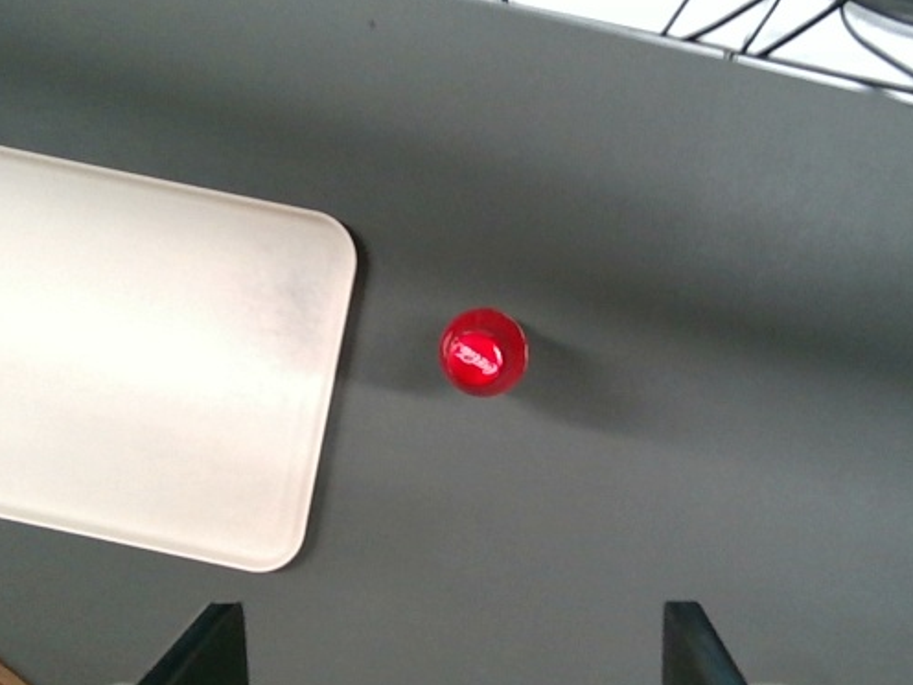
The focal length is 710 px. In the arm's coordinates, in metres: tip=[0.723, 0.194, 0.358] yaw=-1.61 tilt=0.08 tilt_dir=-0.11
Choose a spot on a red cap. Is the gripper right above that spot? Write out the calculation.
Red cap: pixel (485, 343)
Where the gripper would land: (478, 421)
Gap right in the image ≈ 0.008 m
Gap up in the image ≈ 0.058 m
Image right, in the arm's axes = (cos(yaw), sin(yaw)) = (cos(-1.61), sin(-1.61)) = (-0.039, -0.999)
Image up, in the arm's axes = (-sin(yaw), cos(yaw)) = (0.999, -0.039)
Move = gap right × image right + gap up × image up = 0.008 × (-0.039, -0.999) + 0.058 × (0.999, -0.039) = (0.058, -0.010) m
Target = tip + move = (0.723, 0.194) + (0.058, -0.010) = (0.781, 0.184) m
Distance to move = √(0.058² + (-0.010)²) = 0.059 m
Lined up (within 0.02 m)? 0.059 ≥ 0.02, so no
